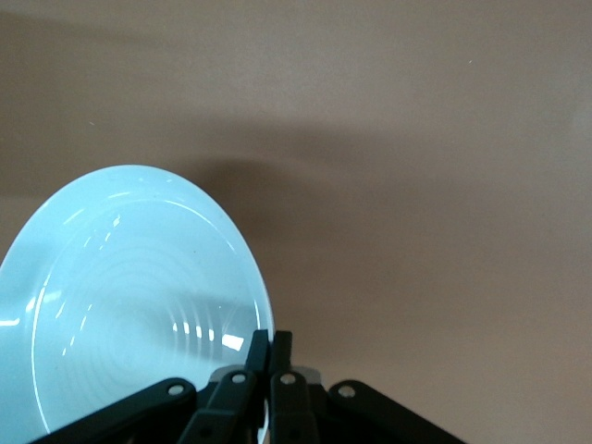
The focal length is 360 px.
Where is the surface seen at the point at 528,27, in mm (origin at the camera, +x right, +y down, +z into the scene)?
(228, -194, 351)

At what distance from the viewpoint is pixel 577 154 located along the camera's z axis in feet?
1.29

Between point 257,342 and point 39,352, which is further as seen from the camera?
point 39,352

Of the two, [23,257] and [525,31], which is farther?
[525,31]

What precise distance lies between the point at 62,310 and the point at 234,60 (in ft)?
0.90

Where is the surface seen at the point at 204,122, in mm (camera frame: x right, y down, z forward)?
(-96, -104, 369)

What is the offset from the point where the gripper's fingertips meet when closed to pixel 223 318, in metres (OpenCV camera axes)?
(-0.026, -0.013, 0.012)

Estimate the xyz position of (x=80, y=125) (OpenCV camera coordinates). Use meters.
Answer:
(-0.225, -0.101, 0.365)

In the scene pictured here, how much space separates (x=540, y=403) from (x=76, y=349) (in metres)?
0.60

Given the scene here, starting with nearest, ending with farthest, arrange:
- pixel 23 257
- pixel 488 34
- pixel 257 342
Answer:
pixel 257 342
pixel 23 257
pixel 488 34

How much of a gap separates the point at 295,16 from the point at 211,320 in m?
0.30

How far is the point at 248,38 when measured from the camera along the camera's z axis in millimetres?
345

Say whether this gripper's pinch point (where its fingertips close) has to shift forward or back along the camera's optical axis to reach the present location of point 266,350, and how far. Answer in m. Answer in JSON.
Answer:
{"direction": "back", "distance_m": 0.024}

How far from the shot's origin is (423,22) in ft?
1.14

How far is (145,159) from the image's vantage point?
0.38 meters

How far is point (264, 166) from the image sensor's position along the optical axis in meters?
0.39

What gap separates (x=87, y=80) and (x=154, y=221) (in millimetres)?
263

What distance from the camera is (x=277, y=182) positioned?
39.2 cm

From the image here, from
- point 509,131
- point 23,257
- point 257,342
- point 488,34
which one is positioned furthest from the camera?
point 509,131

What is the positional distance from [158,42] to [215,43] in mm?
54

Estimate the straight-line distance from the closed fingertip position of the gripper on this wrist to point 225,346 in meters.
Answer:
0.03

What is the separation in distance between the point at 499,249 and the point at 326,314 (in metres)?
0.22

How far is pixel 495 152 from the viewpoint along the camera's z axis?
0.39 metres

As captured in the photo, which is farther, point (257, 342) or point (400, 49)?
point (400, 49)

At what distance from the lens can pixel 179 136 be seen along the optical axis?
0.37m

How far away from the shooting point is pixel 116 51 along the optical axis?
1.131ft

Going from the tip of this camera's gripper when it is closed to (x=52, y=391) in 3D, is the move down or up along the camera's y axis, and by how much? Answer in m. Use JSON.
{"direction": "down", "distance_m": 0.024}
